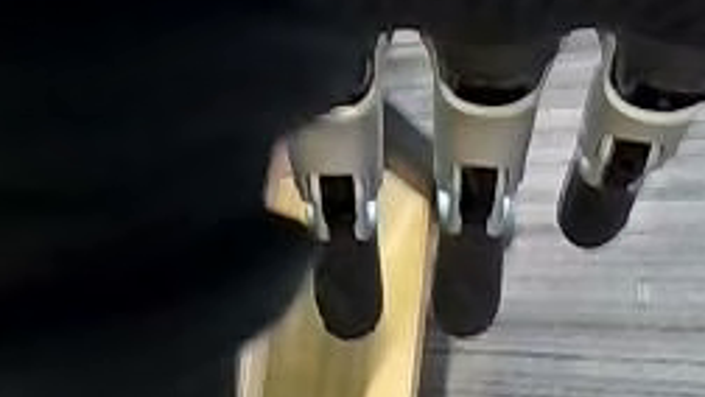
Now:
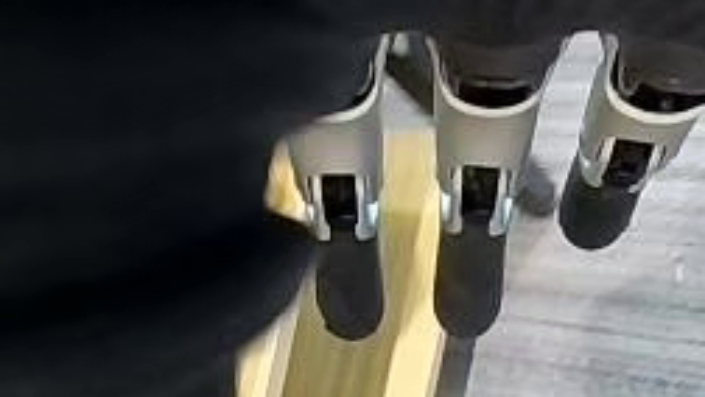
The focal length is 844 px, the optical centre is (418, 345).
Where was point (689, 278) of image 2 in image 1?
[656, 297]
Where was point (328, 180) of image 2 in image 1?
on the gripper
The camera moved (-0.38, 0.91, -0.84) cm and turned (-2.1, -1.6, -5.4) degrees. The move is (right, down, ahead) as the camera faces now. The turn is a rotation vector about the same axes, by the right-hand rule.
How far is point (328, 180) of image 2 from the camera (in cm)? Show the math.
Same point in image 1: it moves with the camera, so can't triangulate
Estimated depth: about 13.5 cm
